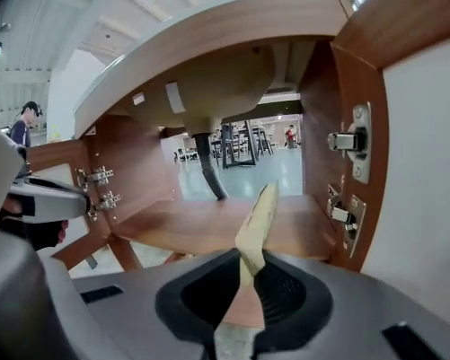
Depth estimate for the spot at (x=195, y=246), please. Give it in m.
0.226 meters

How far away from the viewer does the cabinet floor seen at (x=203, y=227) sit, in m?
0.283 meters

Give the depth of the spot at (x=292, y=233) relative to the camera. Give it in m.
0.203 meters

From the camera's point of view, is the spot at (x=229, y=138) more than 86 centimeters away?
Yes

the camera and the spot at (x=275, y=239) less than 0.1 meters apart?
No

